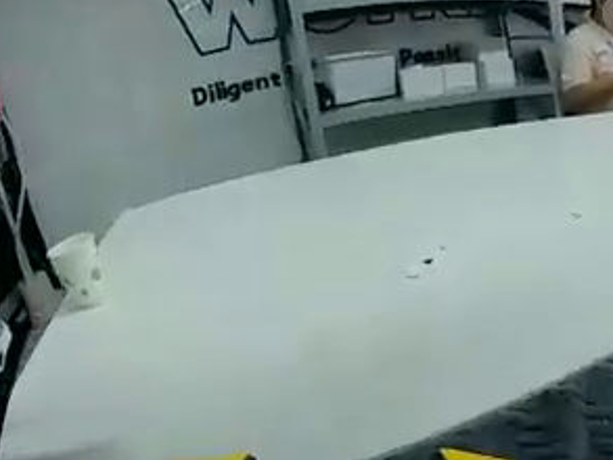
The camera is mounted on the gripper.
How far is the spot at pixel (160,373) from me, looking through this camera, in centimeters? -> 37.4 cm
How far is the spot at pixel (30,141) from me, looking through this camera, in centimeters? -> 220.9 cm
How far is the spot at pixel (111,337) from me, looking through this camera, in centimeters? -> 44.9 cm
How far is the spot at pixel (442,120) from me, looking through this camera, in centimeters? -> 270.0 cm
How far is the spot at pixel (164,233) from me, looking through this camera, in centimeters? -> 74.8 cm
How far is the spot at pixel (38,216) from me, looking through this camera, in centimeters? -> 234.3 cm
